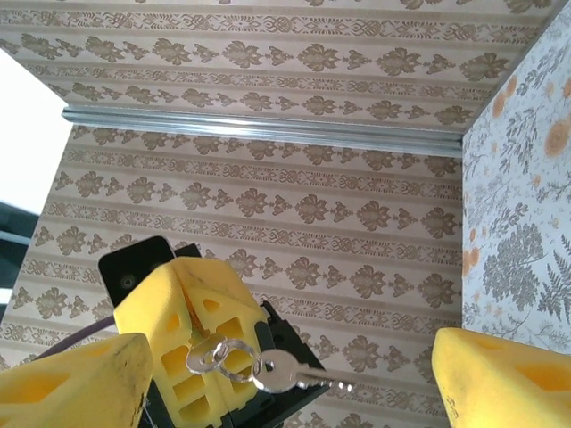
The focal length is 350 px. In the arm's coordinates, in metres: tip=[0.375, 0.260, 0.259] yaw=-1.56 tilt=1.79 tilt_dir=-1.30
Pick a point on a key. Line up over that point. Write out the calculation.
Key: pixel (287, 371)
Where the gripper would land: right of the image
Offset right in the image ~ 0.016 m (measured parallel to the ground, though from here the point appears left of the landing spot)
Offset up in the image ~ 0.048 m
Image right, in the arm's axes = (cos(yaw), sin(yaw)) = (cos(-1.56), sin(-1.56)) = (0.011, -1.000)
Image up, in the arm's axes = (-sin(yaw), cos(yaw)) = (1.000, 0.011)
Move = offset right * image right + offset up * image up = 0.016 * (0.011, -1.000) + 0.048 * (1.000, 0.011) = (0.048, -0.015) m
Target = tip + move = (0.375, 0.260) + (0.048, -0.015) = (0.423, 0.245) m
Length of the move = sqrt(0.048**2 + (-0.015)**2) = 0.050 m
Lined up before moving (within 0.02 m)? 0.050 >= 0.02, so no
